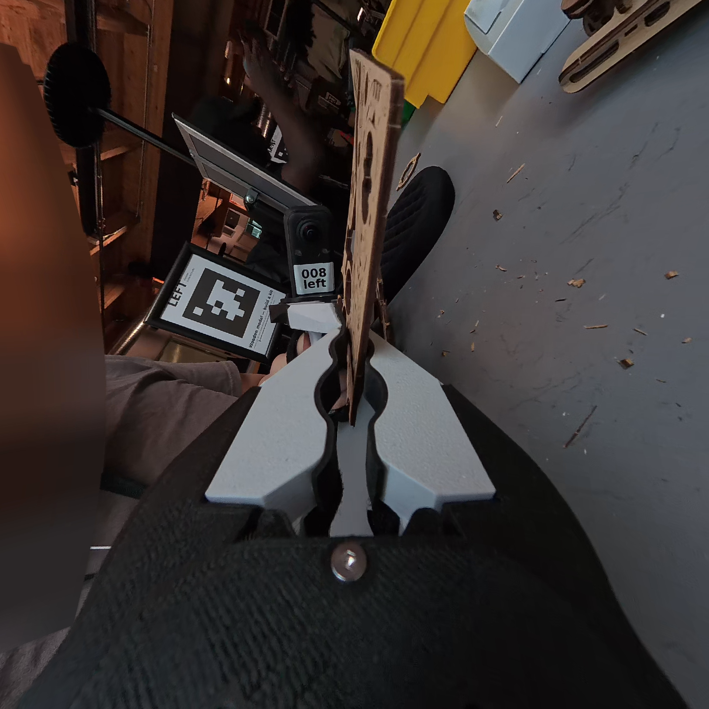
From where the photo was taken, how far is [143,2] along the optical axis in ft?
11.124

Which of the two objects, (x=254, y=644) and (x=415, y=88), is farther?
(x=415, y=88)

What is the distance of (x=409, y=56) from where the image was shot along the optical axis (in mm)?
338

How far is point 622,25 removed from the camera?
0.123 metres

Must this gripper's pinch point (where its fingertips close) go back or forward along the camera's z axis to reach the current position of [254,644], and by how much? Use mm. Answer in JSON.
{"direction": "back", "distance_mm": 112}

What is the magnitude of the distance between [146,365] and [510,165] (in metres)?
0.412

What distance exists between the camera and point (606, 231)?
12.0 centimetres

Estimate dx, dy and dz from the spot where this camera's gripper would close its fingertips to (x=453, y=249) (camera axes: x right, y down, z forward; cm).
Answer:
(7.6, -6.7, 7.2)

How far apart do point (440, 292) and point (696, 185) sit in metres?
0.131

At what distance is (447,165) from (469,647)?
0.350 meters

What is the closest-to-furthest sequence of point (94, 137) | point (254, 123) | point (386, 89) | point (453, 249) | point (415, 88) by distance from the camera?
point (386, 89)
point (453, 249)
point (415, 88)
point (254, 123)
point (94, 137)

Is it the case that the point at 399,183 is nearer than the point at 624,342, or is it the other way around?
the point at 624,342

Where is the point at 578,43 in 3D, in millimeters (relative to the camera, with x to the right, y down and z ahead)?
(135, -188, 180)

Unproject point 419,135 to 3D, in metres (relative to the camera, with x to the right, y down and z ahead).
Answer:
(0.095, -0.320, 0.434)

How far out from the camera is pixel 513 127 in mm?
211

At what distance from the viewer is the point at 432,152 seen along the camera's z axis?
13.84 inches

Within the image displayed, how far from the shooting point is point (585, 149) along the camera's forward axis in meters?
0.145

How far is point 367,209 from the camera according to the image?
92mm

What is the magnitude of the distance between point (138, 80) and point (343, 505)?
5.833 metres

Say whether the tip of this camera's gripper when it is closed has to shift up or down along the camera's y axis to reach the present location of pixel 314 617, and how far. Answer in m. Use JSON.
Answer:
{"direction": "down", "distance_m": 0.052}

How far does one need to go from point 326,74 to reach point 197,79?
68.03 inches

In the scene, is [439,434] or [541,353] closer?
[439,434]

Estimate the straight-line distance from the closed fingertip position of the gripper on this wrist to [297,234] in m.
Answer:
0.163

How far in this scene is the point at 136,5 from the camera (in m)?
3.395

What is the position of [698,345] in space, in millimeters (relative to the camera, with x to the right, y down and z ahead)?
(97, -3, 83)

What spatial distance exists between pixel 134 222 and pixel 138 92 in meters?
1.806

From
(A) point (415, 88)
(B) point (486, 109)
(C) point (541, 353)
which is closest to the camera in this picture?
(C) point (541, 353)
